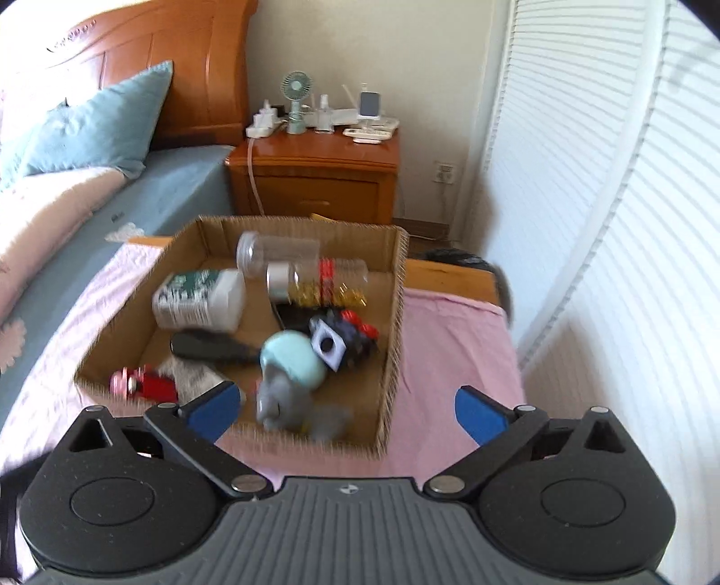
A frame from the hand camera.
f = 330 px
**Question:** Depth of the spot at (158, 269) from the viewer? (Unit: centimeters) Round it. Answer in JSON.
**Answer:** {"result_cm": 31}

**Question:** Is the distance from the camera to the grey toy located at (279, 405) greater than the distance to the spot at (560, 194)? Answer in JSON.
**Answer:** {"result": false}

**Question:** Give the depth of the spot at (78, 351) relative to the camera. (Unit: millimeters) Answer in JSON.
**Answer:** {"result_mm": 306}

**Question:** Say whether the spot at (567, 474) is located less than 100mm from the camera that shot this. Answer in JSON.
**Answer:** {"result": true}

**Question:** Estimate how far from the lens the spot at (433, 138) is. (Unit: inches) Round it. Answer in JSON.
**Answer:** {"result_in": 43}

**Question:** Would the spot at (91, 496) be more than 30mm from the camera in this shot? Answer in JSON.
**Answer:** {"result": true}

